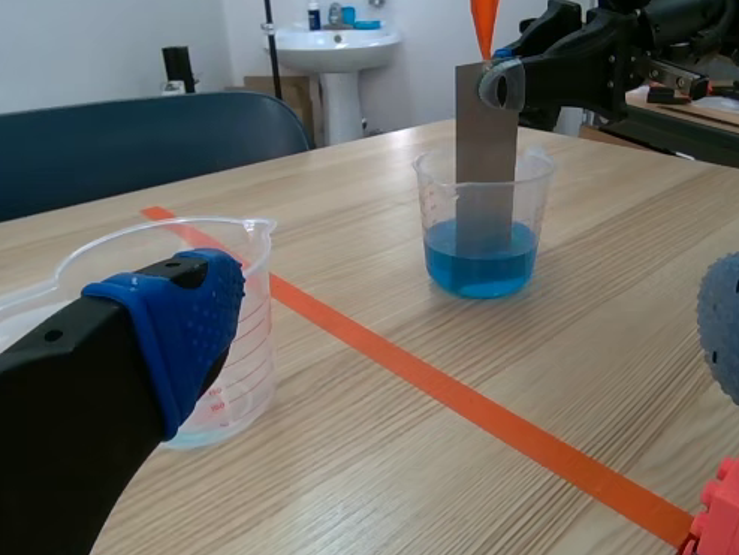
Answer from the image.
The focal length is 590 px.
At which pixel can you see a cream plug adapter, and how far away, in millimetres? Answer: not found
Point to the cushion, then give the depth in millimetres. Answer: not in view
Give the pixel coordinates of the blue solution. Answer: x=480, y=258
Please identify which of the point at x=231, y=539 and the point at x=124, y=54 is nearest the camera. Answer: the point at x=231, y=539
